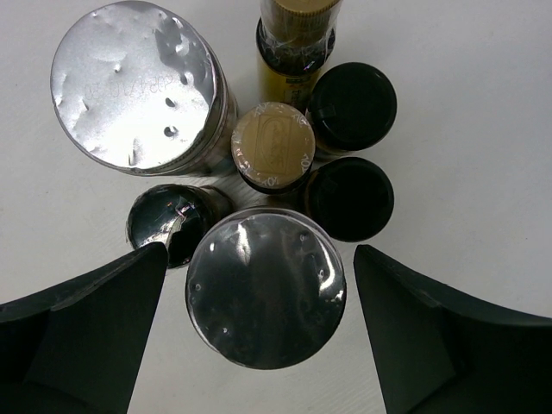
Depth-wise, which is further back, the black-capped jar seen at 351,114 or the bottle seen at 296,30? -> The more distant is the black-capped jar.
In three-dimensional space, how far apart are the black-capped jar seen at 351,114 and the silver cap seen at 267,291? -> It's about 0.091 m.
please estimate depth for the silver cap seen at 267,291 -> It's roughly 0.113 m from the lens.
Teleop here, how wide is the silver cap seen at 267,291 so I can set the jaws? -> I'd put it at 0.055 m.
